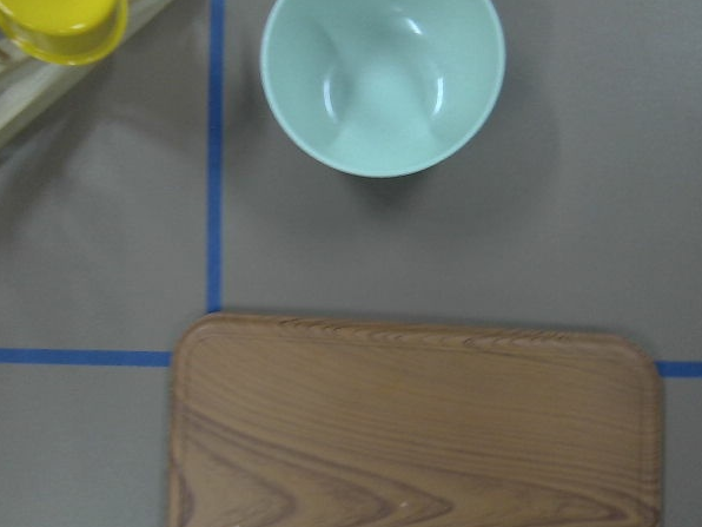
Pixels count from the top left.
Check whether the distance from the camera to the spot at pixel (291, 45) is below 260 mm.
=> no
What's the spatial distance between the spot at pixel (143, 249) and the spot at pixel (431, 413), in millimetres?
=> 217 mm
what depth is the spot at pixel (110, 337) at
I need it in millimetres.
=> 367 mm
